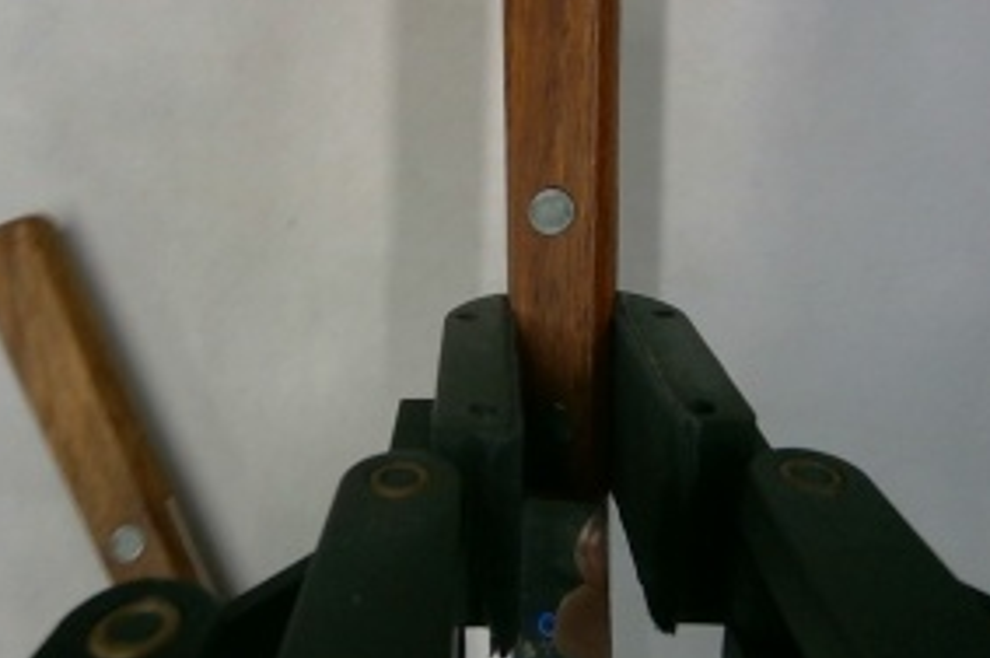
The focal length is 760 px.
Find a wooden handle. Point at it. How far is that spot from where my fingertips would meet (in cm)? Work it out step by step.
Where the fingertips would meet: pixel (561, 356), depth ≈ 11.4 cm
Wooden handle: pixel (26, 278), depth ≈ 13.4 cm
Forward = object depth - fingertip depth = 13.4 - 11.4 = 2.0 cm
Right of the fingertips ≈ -9.3 cm
Down from the fingertips ≈ -1.2 cm
Total distance = sqrt(forward^2 + right^2 + down^2) = sqrt(2.0^2 + (-9.3)^2 + (-1.2)^2) = 9.6 cm
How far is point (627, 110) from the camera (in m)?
0.14
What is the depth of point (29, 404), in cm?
13.3
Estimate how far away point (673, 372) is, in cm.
7.6
